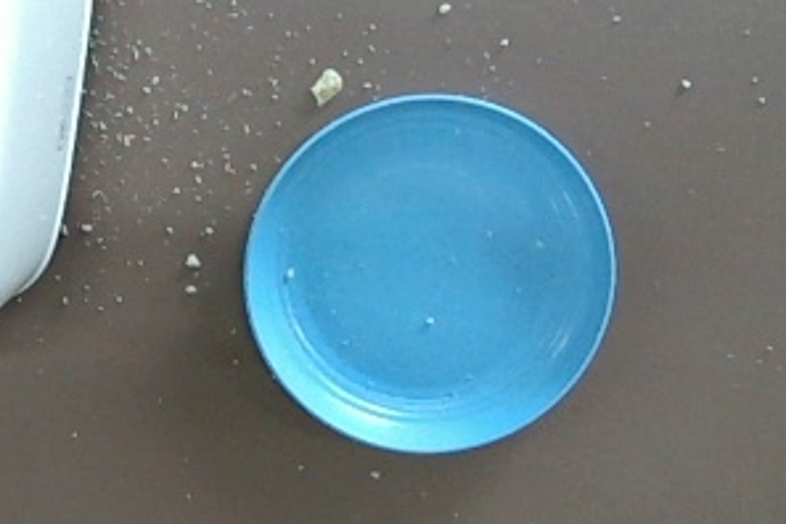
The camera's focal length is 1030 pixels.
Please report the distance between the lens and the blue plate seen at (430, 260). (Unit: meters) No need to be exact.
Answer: Approximately 0.56 meters.
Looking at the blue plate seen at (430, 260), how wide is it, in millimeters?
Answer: About 195 millimeters.
